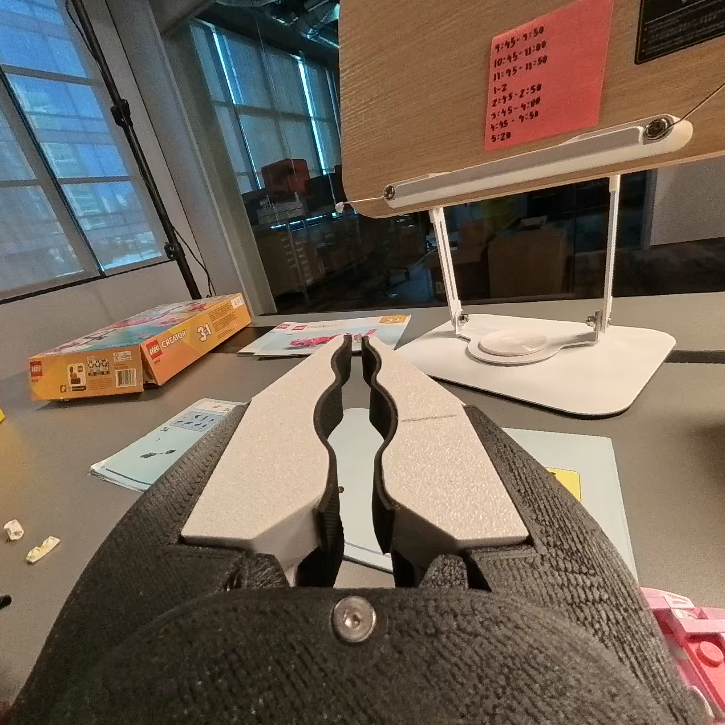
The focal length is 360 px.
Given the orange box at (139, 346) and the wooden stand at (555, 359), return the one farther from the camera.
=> The orange box is further.
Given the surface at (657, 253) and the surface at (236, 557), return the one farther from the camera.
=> The surface at (657, 253) is further.
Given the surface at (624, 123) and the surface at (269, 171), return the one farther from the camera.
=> The surface at (269, 171) is further.
